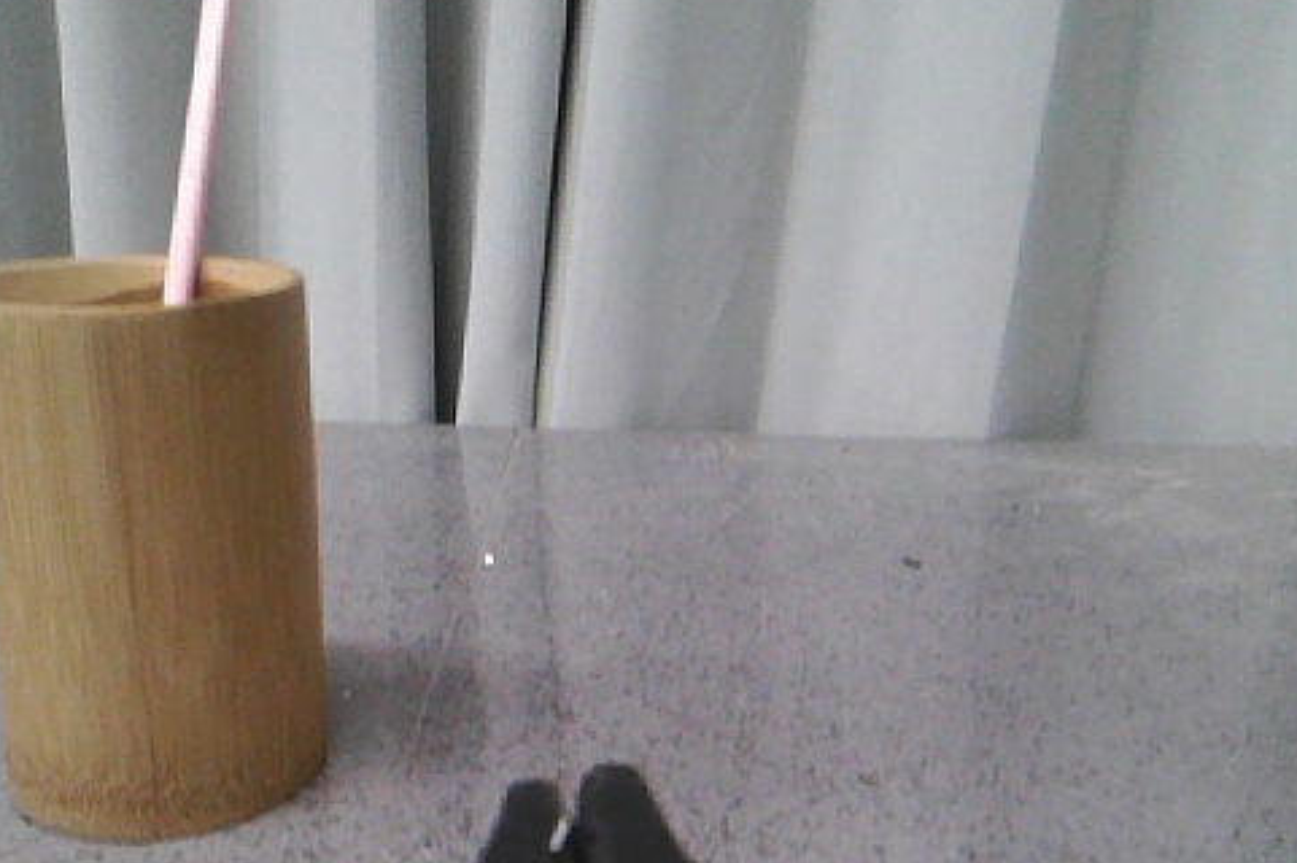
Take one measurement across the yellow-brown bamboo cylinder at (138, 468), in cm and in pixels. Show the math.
True size ≈ 14.7 cm
Opposite edges: (125, 260), (161, 836)
Apparent size = √((161 − 125)² + (836 − 260)²) = 577 px
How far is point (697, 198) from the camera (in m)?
0.67
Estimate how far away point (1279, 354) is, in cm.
68.0
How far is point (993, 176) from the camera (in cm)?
64.8
